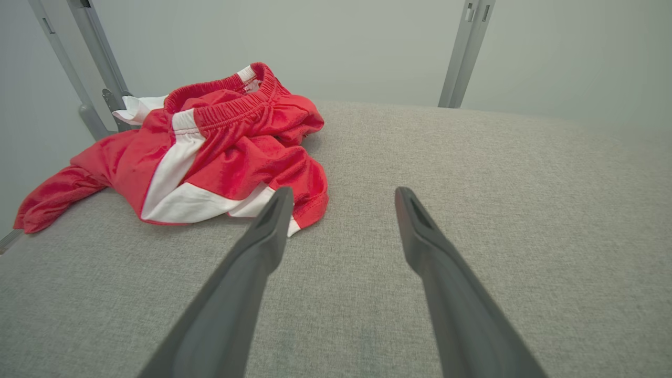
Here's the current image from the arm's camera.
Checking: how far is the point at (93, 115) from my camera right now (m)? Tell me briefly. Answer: 0.661 m or so.
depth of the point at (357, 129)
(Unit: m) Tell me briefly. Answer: Roughly 0.336 m.
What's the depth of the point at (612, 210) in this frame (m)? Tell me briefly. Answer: Depth: 0.231 m.
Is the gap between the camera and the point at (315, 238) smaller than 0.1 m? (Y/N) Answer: N
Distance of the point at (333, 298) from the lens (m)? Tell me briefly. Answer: Approximately 0.172 m.
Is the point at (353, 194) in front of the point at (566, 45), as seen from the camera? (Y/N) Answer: Y
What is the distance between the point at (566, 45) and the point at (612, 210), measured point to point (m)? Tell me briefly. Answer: About 0.609 m, straight-line.
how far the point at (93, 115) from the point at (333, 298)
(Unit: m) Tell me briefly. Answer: Looks like 0.853 m.
